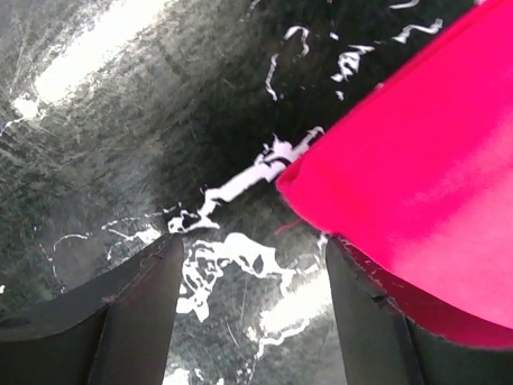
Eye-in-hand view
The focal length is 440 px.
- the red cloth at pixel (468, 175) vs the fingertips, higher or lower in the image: Higher.
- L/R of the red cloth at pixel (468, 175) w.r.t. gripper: Right.
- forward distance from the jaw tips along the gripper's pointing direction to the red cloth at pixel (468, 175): 0.015 m.
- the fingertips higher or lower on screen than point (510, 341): Higher.
